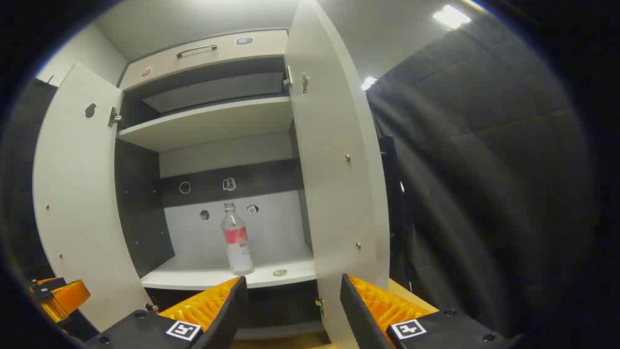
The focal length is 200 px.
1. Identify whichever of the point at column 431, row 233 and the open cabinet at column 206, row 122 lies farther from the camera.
The point at column 431, row 233.
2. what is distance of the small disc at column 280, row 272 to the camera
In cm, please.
44.4 cm.
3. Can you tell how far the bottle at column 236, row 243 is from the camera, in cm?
44.3 cm.
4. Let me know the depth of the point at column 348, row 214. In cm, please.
21.7 cm.
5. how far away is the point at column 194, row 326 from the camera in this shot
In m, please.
0.051 m.
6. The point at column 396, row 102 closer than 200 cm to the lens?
Yes.
